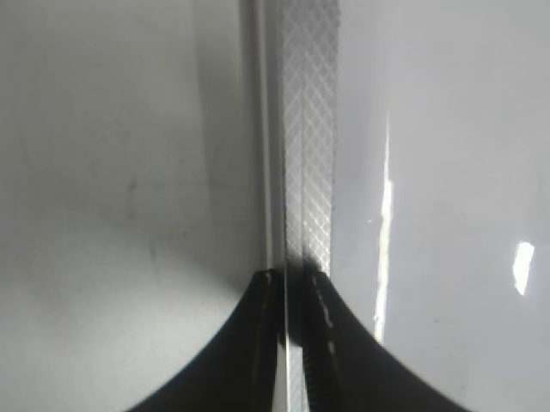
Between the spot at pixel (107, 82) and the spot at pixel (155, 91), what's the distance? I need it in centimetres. 1.0
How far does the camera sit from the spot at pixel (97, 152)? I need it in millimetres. 96
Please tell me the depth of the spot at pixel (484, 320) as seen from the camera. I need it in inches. 6.1
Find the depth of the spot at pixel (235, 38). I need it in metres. 0.098
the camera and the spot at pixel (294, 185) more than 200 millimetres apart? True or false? false
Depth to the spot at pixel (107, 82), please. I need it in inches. 3.6
